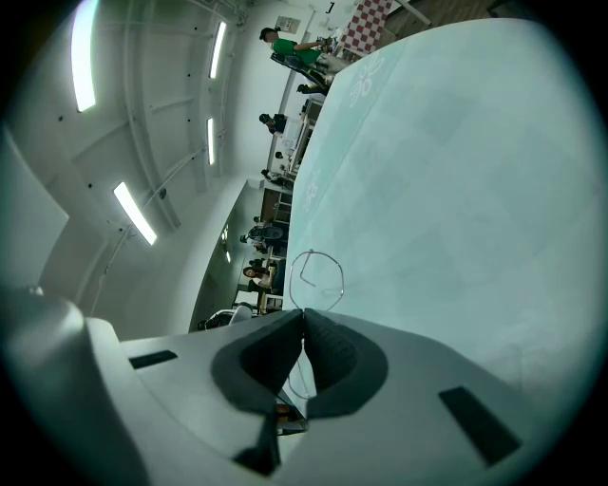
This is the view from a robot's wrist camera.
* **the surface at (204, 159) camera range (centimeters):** 337.8
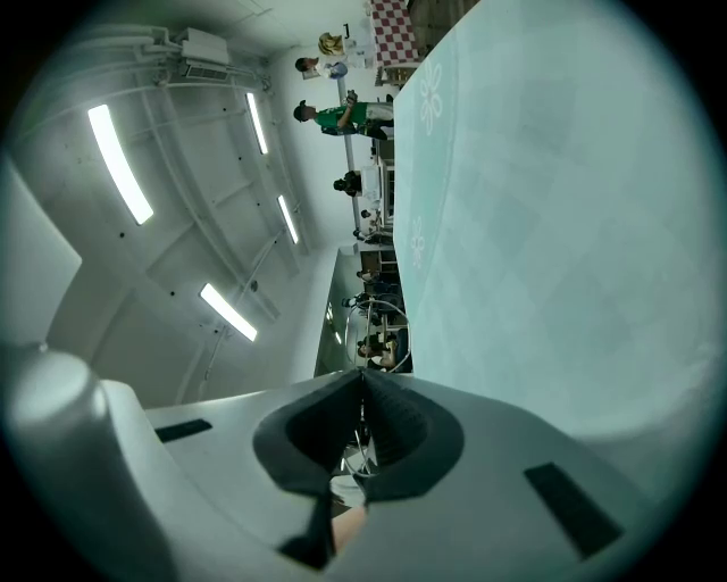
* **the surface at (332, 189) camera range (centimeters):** 443.7
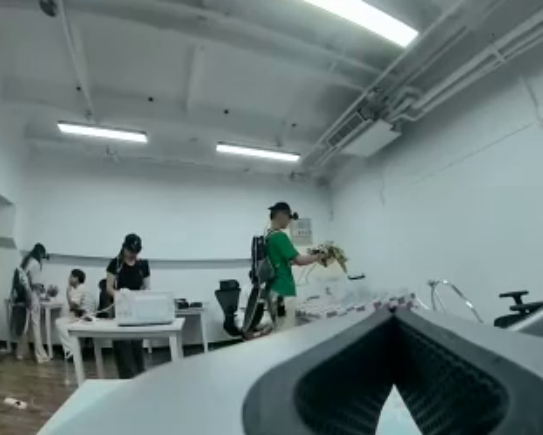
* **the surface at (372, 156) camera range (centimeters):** 419.6
